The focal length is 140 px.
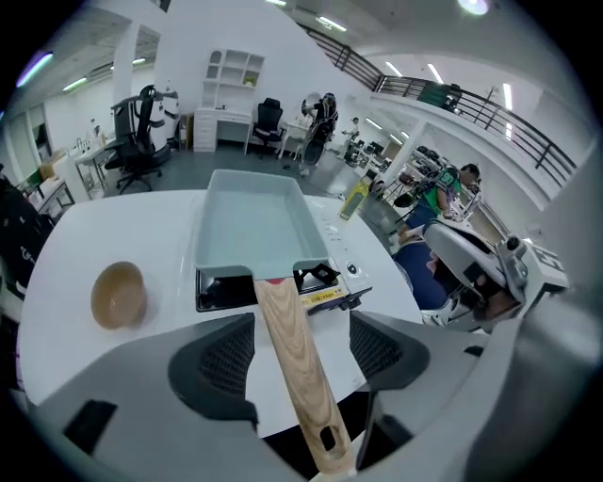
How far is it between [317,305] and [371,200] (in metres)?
3.413

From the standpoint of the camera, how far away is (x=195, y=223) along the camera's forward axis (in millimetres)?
291

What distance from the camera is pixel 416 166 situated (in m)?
2.581

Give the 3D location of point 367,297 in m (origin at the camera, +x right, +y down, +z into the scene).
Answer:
(0.176, 0.142, 0.341)

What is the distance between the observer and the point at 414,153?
2.704 meters

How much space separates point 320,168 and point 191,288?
12.211 feet

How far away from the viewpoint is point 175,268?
0.217 metres

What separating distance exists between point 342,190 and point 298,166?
1.096 metres

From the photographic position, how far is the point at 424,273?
26.96 inches

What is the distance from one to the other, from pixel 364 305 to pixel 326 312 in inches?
4.49

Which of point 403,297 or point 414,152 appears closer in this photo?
point 403,297

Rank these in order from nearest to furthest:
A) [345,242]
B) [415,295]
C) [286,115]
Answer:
1. [345,242]
2. [415,295]
3. [286,115]

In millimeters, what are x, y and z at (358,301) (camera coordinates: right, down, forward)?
(115, 118, 261)

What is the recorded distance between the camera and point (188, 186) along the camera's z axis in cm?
144.3

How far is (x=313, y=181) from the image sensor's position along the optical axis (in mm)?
2630

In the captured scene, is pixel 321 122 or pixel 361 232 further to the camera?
pixel 321 122

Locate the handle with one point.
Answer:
[297,367]

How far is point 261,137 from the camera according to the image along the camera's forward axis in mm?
2346
